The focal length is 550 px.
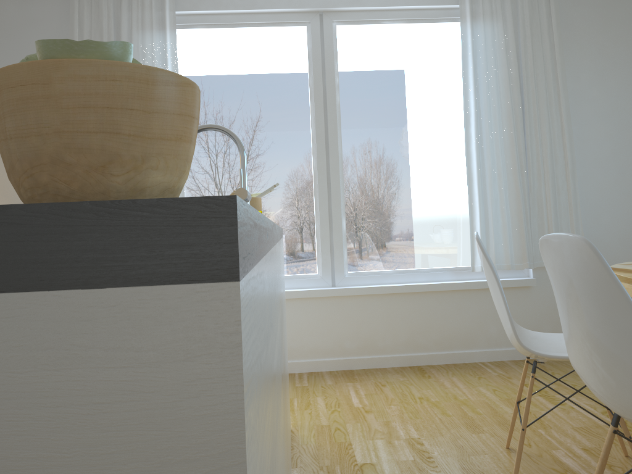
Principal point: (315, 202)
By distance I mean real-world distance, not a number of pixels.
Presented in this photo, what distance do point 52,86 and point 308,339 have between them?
3328mm

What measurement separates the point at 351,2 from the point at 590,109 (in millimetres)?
1829

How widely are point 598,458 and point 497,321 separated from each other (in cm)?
161

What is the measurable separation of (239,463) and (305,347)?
3.49 meters

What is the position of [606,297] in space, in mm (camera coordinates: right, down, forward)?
(639, 210, 1202)

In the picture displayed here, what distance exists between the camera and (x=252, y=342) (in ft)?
1.02

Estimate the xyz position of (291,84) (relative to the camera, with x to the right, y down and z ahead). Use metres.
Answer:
(-0.17, -0.83, 3.82)

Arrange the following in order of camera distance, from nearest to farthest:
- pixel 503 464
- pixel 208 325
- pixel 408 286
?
pixel 208 325 → pixel 503 464 → pixel 408 286

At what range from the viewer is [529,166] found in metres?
3.69

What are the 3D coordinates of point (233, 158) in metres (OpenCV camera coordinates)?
(-0.57, -0.31, 3.77)

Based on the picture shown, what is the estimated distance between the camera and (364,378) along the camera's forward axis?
11.2 feet

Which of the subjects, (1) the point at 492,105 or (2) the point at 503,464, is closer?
(2) the point at 503,464

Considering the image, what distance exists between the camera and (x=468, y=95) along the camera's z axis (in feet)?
12.3

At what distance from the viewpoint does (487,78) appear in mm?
3711

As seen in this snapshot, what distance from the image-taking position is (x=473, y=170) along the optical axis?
3.71 metres

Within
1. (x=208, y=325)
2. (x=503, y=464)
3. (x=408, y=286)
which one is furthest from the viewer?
(x=408, y=286)

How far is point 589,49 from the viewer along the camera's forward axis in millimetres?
3851

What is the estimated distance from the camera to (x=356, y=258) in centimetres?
378

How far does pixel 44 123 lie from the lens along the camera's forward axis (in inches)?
18.8

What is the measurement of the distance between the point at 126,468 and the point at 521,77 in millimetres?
3943

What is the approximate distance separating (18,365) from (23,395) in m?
0.01

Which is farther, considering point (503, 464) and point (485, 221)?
point (485, 221)
